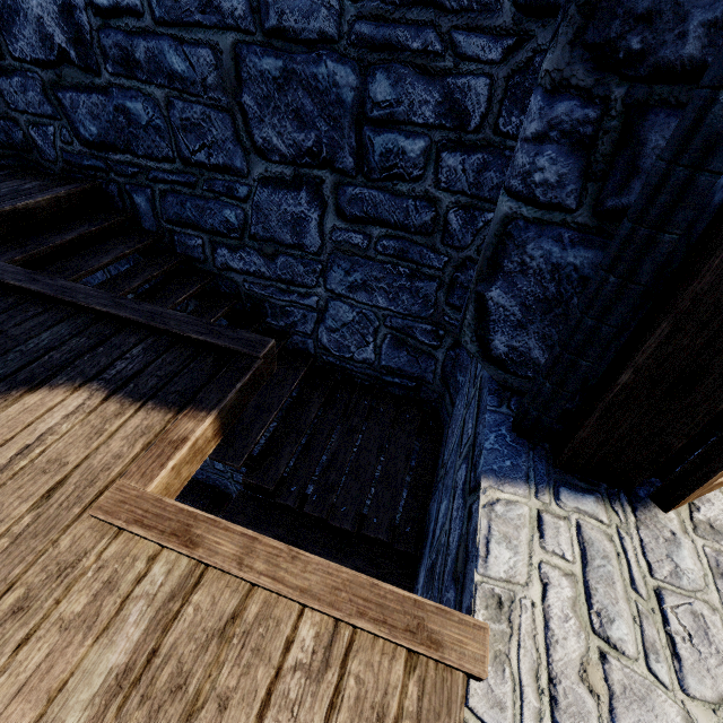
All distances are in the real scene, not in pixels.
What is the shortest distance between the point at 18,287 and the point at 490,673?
132 inches

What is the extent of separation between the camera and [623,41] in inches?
46.4

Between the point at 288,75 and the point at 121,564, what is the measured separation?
11.4 feet

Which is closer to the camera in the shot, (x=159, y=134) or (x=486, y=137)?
(x=486, y=137)

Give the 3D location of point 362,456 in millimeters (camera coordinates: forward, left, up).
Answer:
(3859, -6, -1019)

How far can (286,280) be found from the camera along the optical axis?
4.16 meters

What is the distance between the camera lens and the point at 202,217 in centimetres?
399

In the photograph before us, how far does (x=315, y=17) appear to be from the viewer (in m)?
2.65

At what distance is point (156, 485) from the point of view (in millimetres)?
1496

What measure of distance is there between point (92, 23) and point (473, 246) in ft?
12.7

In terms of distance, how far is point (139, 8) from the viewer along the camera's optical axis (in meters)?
2.97

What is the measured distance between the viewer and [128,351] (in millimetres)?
2115

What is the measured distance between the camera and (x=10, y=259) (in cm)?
322

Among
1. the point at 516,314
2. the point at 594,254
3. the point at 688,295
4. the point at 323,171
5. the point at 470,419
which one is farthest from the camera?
the point at 323,171

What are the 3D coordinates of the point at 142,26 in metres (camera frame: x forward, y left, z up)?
(3.04, 1.84, 2.82)

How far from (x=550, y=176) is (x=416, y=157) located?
183 centimetres

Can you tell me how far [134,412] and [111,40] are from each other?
354cm

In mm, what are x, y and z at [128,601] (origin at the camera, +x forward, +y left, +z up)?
(1204, 777, -800)

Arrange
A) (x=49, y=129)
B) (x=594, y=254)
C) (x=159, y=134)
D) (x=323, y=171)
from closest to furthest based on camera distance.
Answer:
(x=594, y=254)
(x=323, y=171)
(x=159, y=134)
(x=49, y=129)

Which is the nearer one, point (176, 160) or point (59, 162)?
point (176, 160)

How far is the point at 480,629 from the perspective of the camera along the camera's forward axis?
120 cm

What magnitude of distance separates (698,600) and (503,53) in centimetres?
321

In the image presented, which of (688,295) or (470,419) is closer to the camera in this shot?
(688,295)
